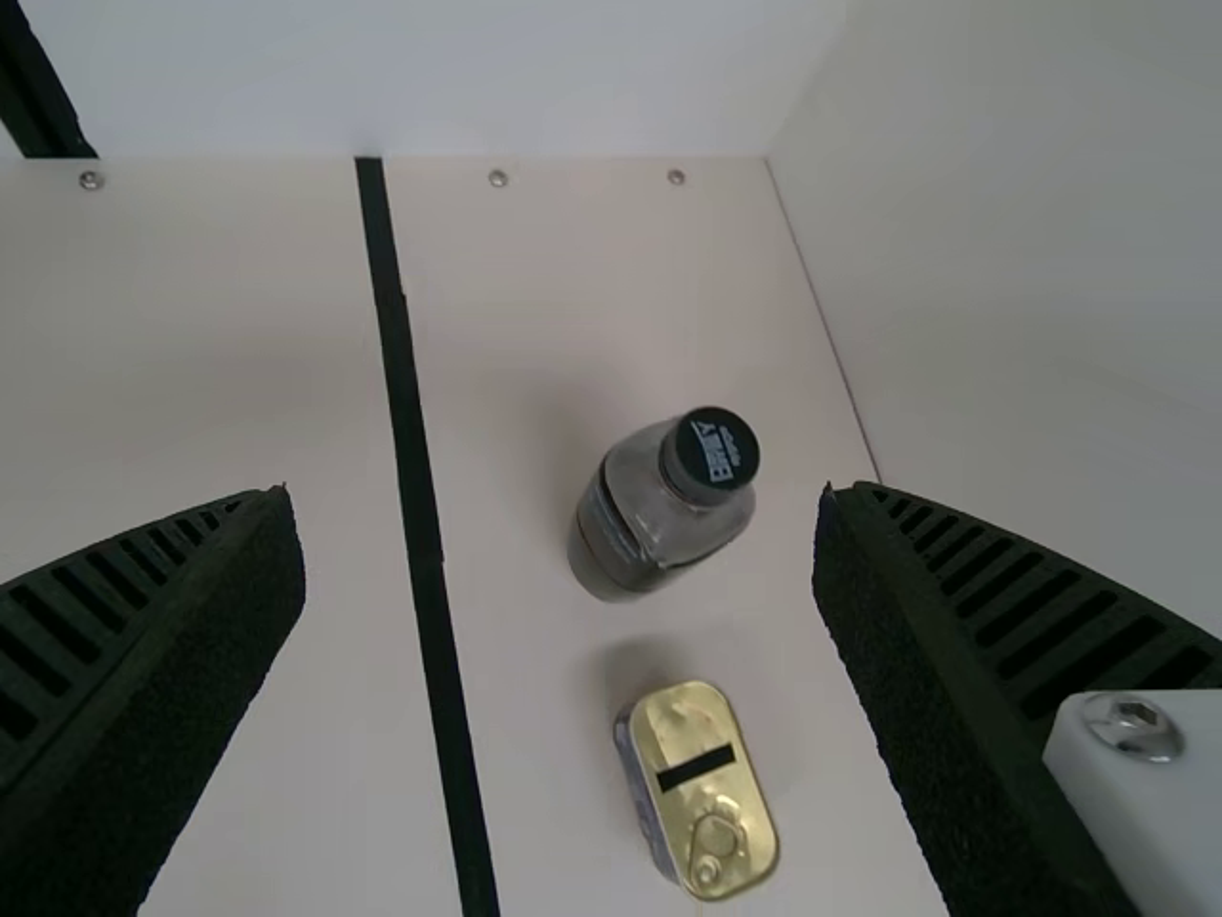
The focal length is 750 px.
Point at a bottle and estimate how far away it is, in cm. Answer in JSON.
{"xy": [661, 509], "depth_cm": 32.6}
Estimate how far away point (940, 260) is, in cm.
45.1
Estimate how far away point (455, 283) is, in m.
0.500
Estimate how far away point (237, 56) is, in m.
0.431
